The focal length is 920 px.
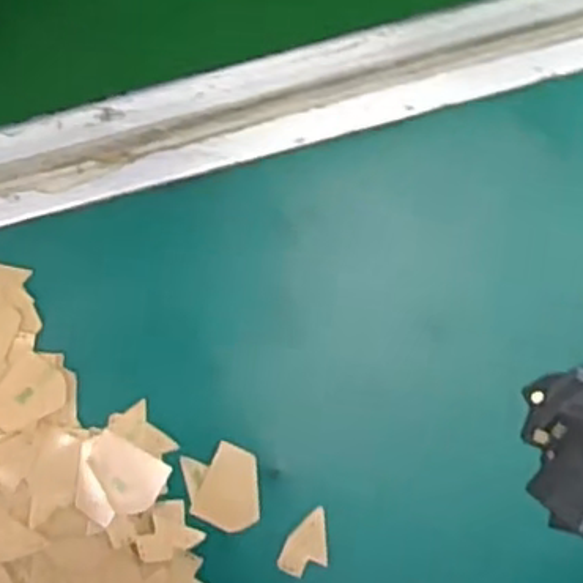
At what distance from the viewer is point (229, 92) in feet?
1.176

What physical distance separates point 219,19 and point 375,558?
25.9 cm

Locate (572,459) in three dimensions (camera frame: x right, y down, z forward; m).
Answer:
(0.104, 0.063, 0.365)

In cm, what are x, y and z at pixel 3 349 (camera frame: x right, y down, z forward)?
(-10.7, 2.2, 33.5)

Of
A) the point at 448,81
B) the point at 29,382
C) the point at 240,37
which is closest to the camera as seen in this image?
the point at 29,382

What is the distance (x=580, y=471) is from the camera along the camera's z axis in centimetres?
36.5

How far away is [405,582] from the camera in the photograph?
355 millimetres

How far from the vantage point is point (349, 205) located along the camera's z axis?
361 millimetres

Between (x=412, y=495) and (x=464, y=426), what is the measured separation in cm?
3.3

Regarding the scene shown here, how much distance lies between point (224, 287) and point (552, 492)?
0.145 meters

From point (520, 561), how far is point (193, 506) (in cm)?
12.4

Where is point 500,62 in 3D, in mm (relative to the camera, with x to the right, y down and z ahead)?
(82, -91, 372)

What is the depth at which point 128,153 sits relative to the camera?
351 millimetres

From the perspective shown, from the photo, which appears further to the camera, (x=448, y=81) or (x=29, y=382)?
(x=448, y=81)

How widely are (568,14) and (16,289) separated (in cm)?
24.3

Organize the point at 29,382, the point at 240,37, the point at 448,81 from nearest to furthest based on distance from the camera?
1. the point at 29,382
2. the point at 448,81
3. the point at 240,37

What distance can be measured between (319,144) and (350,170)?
16 mm

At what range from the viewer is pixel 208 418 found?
1.148 ft

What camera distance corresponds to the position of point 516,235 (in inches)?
14.45

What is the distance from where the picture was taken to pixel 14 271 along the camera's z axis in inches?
13.42

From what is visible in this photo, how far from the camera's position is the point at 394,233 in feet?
1.188

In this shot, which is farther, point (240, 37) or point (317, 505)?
point (240, 37)

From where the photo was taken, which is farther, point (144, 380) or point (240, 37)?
point (240, 37)
